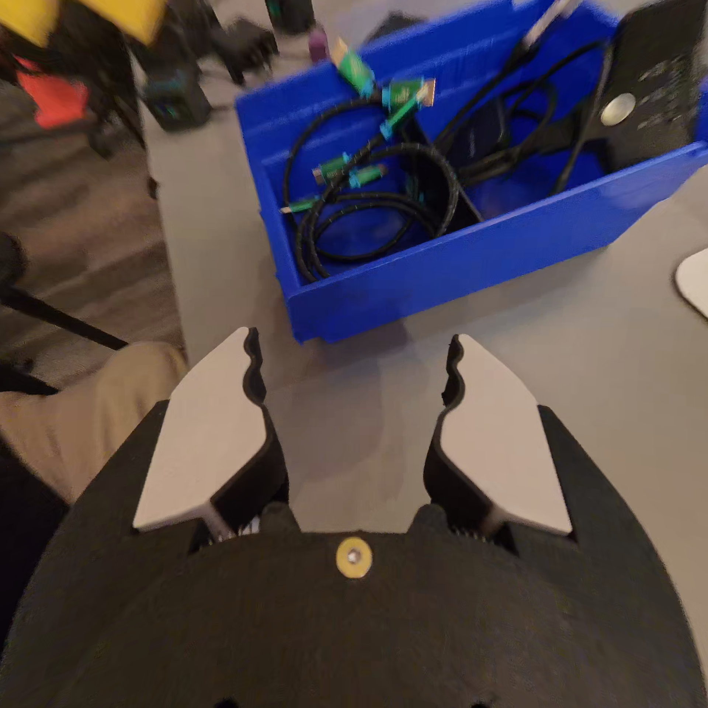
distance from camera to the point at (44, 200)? 164.9 centimetres
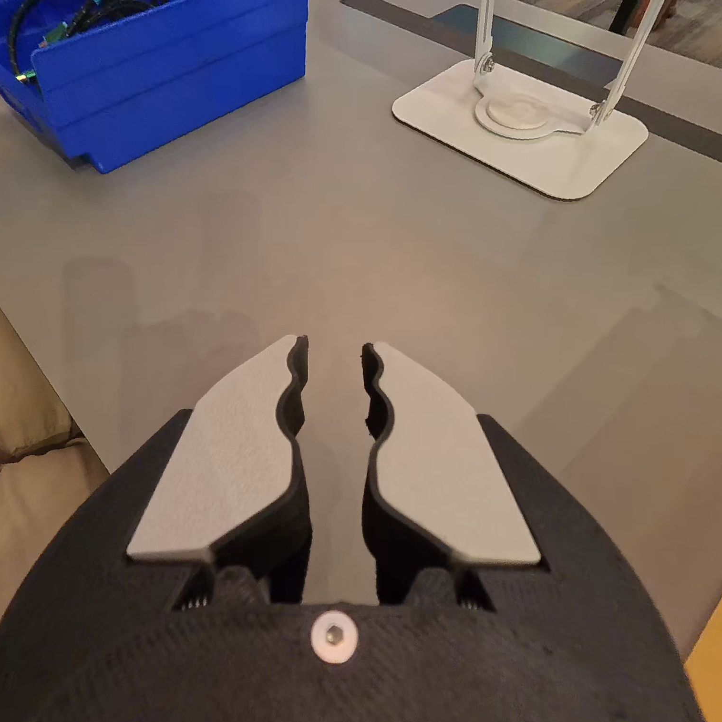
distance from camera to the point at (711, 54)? 205.6 centimetres
